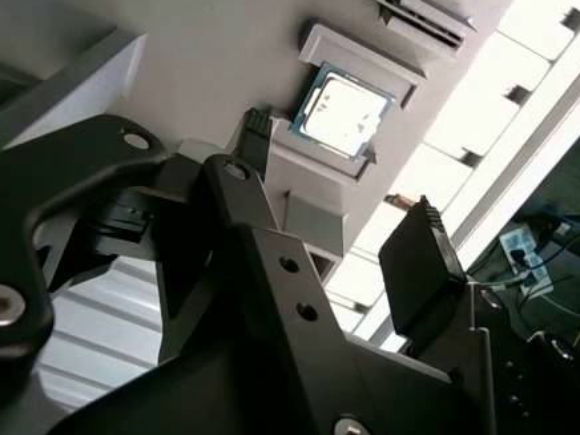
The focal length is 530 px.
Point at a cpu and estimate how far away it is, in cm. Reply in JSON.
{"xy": [341, 112], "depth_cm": 24.5}
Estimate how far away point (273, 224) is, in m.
0.105
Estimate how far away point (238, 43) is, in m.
0.241
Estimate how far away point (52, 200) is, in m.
0.082
